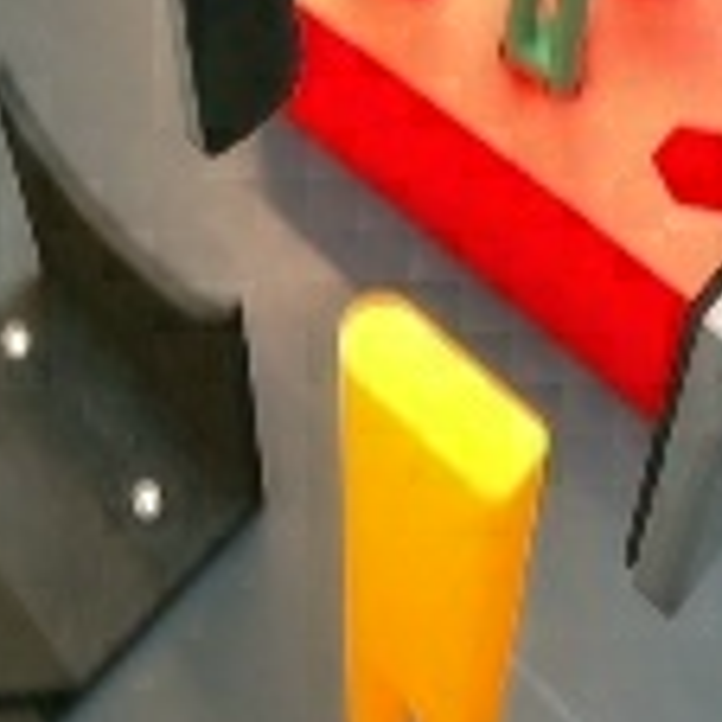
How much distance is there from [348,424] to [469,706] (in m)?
0.05

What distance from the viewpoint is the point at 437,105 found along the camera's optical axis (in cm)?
36.9

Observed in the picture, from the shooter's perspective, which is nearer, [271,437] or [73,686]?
[73,686]

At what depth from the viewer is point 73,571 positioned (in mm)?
322

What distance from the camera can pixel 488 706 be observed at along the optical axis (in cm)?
20.6

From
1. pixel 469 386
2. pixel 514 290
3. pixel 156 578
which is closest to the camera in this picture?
pixel 469 386

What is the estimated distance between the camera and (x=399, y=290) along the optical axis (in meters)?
0.39

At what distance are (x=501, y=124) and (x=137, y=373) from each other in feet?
0.48

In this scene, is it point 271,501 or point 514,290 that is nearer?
point 271,501

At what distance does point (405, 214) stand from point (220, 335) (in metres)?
0.14

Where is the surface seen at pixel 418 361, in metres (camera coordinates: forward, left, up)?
(0.174, -0.010, 0.000)

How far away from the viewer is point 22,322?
1.231 feet

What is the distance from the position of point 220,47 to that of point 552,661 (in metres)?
0.22

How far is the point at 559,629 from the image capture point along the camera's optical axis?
31.7 cm

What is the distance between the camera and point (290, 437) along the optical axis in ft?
1.17

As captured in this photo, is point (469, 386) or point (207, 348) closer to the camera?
point (469, 386)

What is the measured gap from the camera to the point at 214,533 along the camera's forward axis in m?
0.33

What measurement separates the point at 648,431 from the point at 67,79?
0.28 meters

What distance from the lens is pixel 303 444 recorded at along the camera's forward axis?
0.35 m

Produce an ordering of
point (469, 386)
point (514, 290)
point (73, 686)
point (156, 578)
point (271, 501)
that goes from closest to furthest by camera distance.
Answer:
point (469, 386) → point (73, 686) → point (156, 578) → point (271, 501) → point (514, 290)

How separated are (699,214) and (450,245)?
10.0 cm

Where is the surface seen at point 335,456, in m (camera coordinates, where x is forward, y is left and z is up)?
(0.353, 0.009, -0.026)

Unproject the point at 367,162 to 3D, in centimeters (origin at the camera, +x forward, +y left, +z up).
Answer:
(41.5, -0.3, 6.0)
